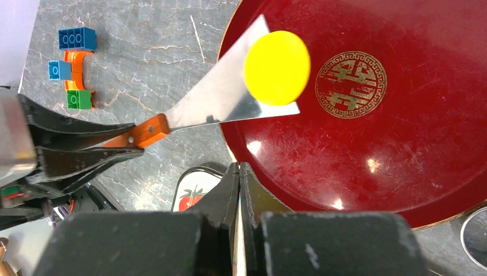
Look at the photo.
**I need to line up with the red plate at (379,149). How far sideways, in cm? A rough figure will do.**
14 centimetres right.

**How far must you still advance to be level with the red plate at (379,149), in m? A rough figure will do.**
0.07 metres.

